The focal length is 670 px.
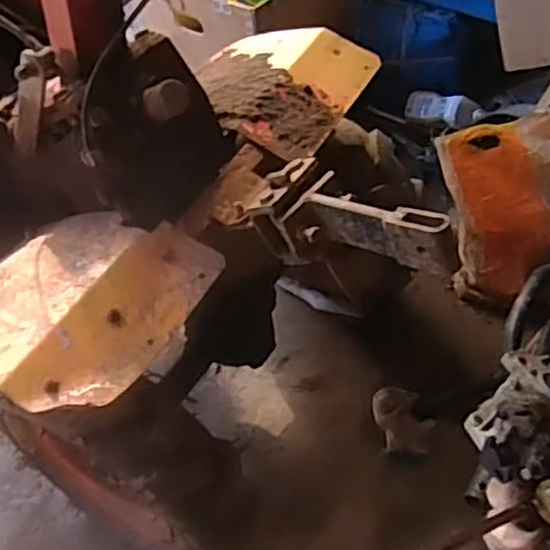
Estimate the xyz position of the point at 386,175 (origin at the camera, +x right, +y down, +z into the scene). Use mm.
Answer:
(175, -156, 1020)

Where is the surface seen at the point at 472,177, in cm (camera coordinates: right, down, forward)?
(35.6, -17.7, 116.6)

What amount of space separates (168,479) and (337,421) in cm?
44.8

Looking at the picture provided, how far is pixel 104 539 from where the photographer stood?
994 millimetres

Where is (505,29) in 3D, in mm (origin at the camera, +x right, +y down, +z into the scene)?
(493, -526, 1365)

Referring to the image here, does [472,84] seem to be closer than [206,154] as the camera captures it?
No

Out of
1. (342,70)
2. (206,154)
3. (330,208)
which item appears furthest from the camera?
(342,70)

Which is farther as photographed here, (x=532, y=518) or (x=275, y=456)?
(x=275, y=456)

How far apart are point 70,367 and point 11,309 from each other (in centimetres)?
9.8

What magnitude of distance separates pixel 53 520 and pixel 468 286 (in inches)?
32.62

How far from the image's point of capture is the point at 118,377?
2.269ft

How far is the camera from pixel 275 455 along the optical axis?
1.098m

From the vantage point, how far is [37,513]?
104.2cm

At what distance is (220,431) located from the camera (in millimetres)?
1138

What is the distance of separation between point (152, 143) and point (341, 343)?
57.8 cm

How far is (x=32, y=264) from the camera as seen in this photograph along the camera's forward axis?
78.0cm

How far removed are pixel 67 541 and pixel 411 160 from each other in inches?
41.95

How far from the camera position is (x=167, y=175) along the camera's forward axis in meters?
0.791

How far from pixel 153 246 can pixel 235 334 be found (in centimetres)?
30.1

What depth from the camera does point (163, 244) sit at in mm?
763

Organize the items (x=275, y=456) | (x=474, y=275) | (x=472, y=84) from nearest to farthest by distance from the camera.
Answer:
(x=275, y=456), (x=474, y=275), (x=472, y=84)

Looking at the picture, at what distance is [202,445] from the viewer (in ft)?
2.503

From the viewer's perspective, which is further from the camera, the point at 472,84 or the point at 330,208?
the point at 472,84
